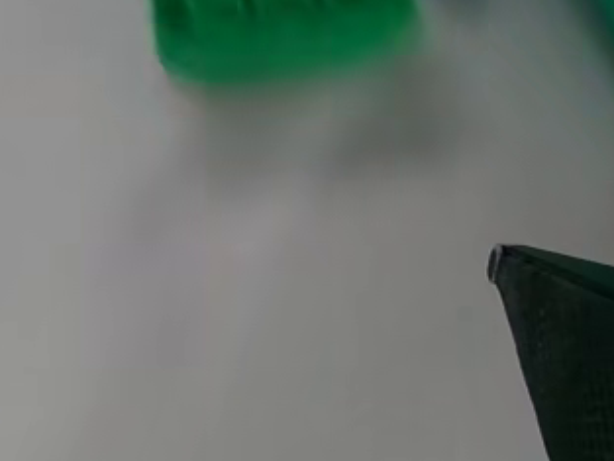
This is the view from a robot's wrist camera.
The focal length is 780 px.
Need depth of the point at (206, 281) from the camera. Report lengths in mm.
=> It's roughly 184 mm from the lens.
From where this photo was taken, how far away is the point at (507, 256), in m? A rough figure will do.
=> That's 0.11 m.
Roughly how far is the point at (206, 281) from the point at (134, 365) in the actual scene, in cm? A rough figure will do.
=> Around 3 cm, point to point.
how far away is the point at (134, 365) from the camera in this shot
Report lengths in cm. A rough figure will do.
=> I'd say 17 cm.
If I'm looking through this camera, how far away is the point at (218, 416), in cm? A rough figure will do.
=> Maybe 17 cm.
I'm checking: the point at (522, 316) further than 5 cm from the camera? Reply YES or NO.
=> YES
